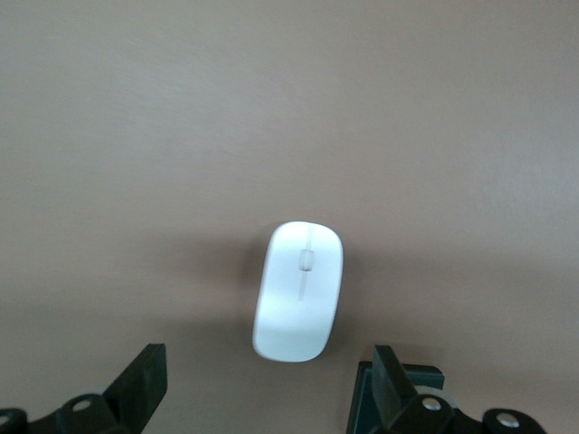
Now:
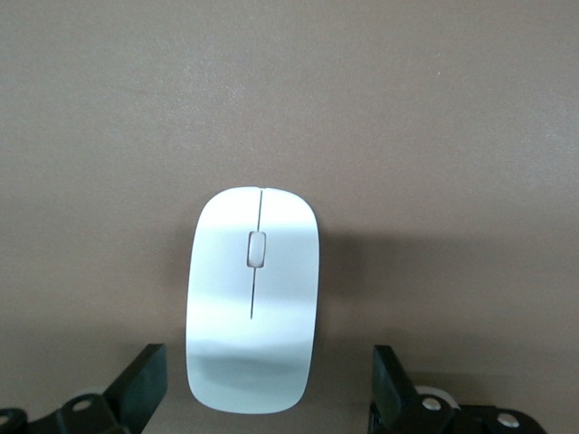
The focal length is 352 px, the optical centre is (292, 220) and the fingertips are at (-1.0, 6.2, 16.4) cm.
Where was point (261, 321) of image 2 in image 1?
[305, 304]
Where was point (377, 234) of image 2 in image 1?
[373, 255]
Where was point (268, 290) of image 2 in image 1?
[312, 285]
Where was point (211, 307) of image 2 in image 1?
[276, 294]
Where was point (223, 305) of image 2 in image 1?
[284, 292]
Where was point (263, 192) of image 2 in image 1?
[310, 225]
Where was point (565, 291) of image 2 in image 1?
[481, 297]
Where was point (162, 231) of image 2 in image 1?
[243, 244]
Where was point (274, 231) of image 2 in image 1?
[317, 250]
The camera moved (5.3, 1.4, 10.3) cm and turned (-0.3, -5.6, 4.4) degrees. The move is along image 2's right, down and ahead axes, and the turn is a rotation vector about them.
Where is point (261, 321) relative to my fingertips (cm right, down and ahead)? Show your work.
In image 1: (305, 304)
Lens distortion: small
Without the rotation = (305, 304) rotated by (0.3, 5.6, -4.4) degrees = (346, 300)
Shift in x = 346 - 261 = 85 px
Pixels from centre = 346 - 292 = 54 px
Depth = (focal length · move right - pixels from centre · move ahead) / shift = (352 · 5.3 - 54 · 10.3) / 85 = (1865.6 - 556.2) / 85 = 1309.4 / 85 = 15.4 cm
Right of the camera = (x - centre x) · depth / focal length = (261 - 292) · 15.4 / 352 = -1.4 cm
Down from the camera = (y - centre y) · depth / focal length = (321 - 220) · 15.4 / 352 = 4.4 cm
From the fingertips = (right, down, depth) - fingertips = (-1.4, 4.4, 15.4) - (-1.0, 6.2, 16.4) = (-0.4, -1.8, -1.0) cm
Would closing now pinch that exact spot? no
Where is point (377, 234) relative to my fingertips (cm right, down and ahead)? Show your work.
In image 1: (373, 255)
Lens distortion: small
Without the rotation = (373, 255) rotated by (0.3, 5.6, -4.4) degrees = (413, 246)
Shift in x = 413 - 377 = 36 px
Pixels from centre = 413 - 292 = 121 px
Depth = (focal length · move right - pixels from centre · move ahead) / shift = (352 · 5.3 - 121 · 10.3) / 36 = (1865.6 - 1246.3) / 36 = 619.3 / 36 = 17.2 cm
Right of the camera = (x - centre x) · depth / focal length = (377 - 292) · 17.2 / 352 = 4.2 cm
Down from the camera = (y - centre y) · depth / focal length = (234 - 220) · 17.2 / 352 = 0.7 cm
From the fingertips = (right, down, depth) - fingertips = (4.2, 0.7, 17.2) - (-1.0, 6.2, 16.4) = (5.2, -5.5, 0.8) cm
Would closing now pinch that exact spot? no
